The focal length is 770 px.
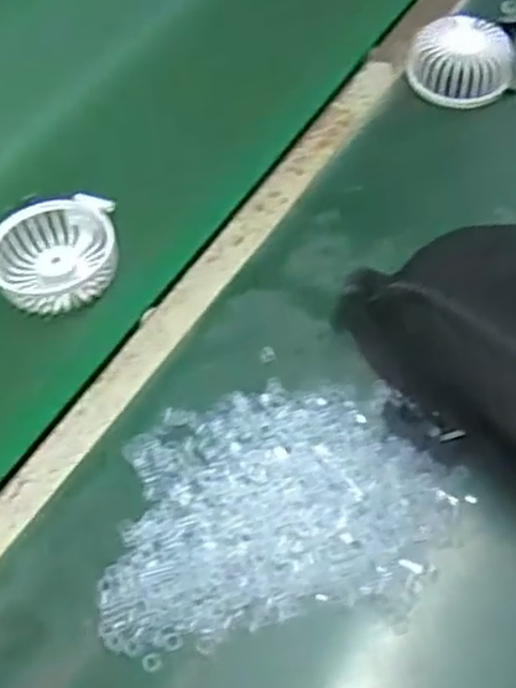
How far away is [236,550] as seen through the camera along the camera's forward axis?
42.3 centimetres

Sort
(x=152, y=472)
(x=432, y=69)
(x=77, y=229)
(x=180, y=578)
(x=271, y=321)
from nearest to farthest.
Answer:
(x=180, y=578), (x=152, y=472), (x=271, y=321), (x=77, y=229), (x=432, y=69)

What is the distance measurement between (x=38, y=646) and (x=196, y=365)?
0.639 feet

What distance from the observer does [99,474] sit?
0.47 metres

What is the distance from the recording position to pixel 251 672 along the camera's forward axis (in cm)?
39.7

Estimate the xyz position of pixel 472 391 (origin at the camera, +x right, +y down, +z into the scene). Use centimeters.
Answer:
(12.2, 2.7, 43.5)

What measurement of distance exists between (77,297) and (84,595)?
22.3 cm

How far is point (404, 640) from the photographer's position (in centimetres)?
39.8

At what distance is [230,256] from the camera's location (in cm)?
57.6

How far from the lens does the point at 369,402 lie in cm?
48.7

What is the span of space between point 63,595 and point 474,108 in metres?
0.51

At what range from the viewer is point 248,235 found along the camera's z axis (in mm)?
589

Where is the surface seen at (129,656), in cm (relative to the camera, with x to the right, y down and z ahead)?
(-6.9, 16.6, 40.7)

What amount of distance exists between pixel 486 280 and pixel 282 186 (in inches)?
8.80

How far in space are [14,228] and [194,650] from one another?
33.9 centimetres

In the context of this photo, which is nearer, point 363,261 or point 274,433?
point 274,433

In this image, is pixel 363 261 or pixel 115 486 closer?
pixel 115 486

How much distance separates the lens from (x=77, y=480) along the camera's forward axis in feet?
1.56

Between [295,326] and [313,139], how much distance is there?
0.649 ft

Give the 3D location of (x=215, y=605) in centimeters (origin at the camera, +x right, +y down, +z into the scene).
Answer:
(-2.3, 14.1, 41.3)

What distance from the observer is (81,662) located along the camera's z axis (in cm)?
40.8

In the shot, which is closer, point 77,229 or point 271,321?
point 271,321

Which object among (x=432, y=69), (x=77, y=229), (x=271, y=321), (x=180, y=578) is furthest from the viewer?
(x=432, y=69)
